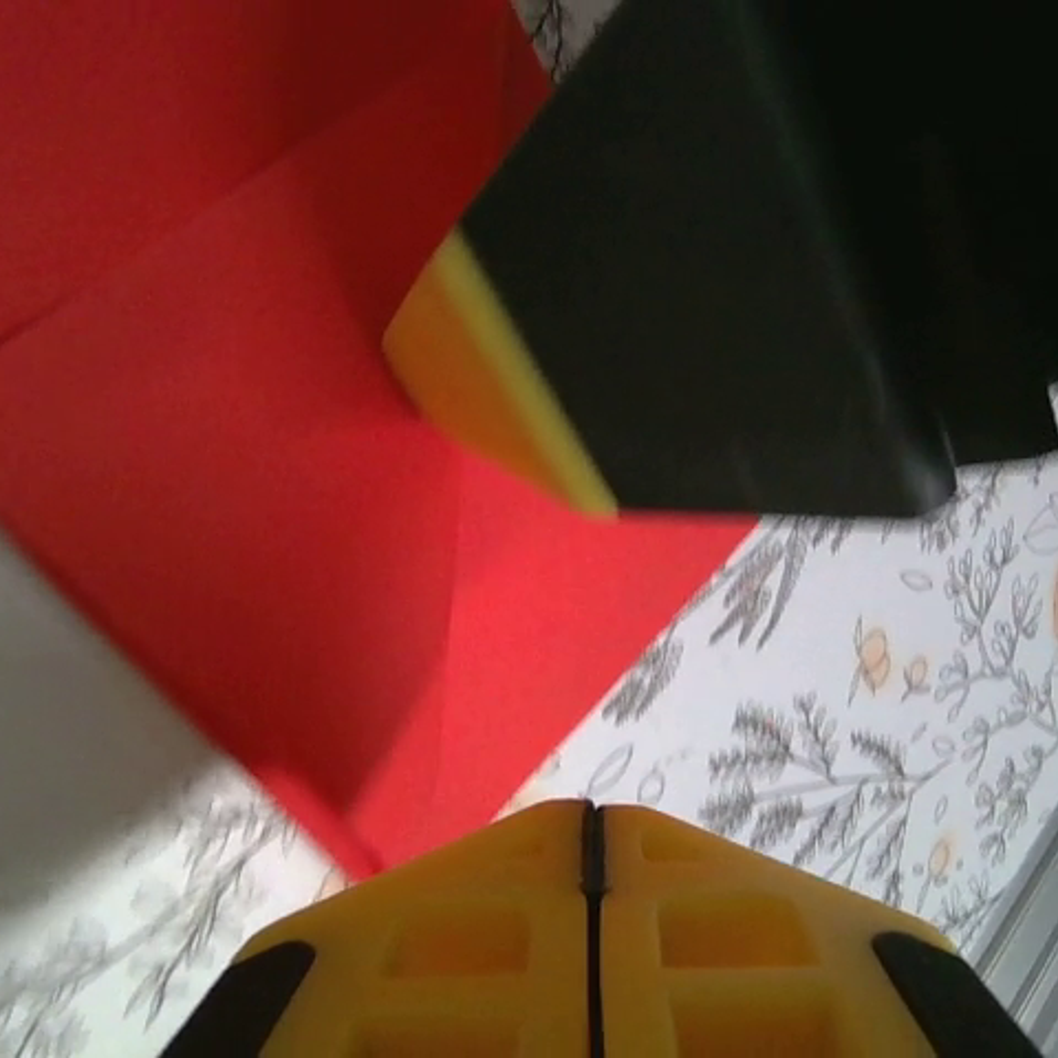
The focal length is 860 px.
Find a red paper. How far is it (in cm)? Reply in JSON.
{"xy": [150, 232], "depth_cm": 10.1}
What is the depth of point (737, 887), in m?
0.07
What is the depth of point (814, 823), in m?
0.19
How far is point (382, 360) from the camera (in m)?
0.12
